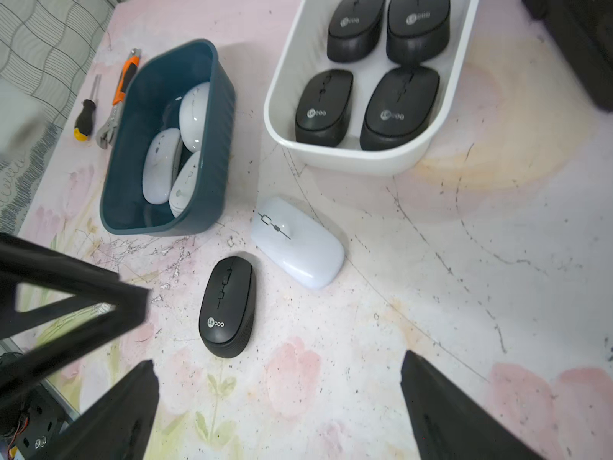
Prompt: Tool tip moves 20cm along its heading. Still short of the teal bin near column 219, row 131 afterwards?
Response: yes

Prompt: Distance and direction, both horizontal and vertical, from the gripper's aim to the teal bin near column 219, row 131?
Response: left by 7.5cm; up by 4.2cm

